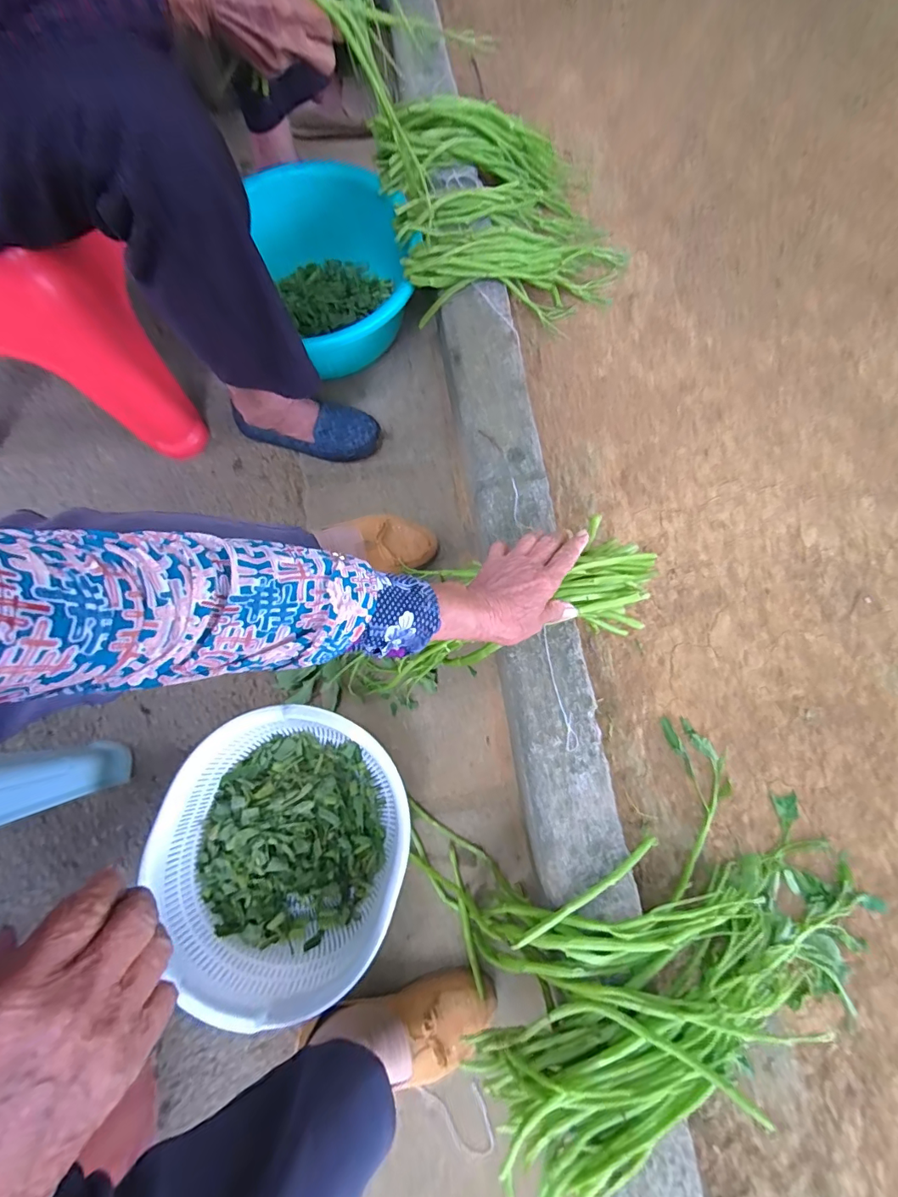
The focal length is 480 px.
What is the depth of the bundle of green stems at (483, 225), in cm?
70.6
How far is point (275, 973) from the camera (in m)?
0.52
